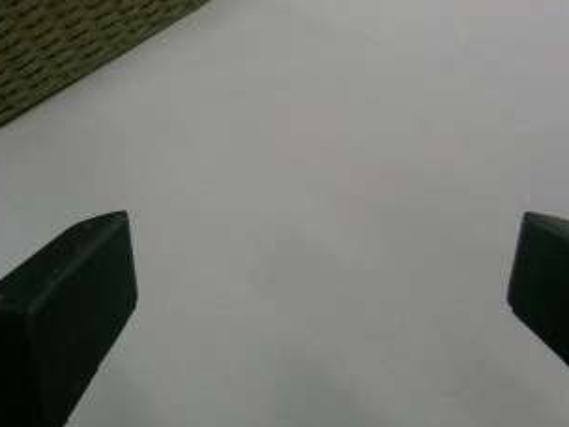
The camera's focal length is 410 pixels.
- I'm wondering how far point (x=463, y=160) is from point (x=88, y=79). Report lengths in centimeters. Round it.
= 34
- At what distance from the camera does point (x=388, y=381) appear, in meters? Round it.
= 0.19
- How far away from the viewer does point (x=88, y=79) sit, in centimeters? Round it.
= 39
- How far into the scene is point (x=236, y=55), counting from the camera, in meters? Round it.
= 0.37
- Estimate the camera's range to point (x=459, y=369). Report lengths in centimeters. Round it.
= 19
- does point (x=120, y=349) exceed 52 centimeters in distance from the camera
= No.
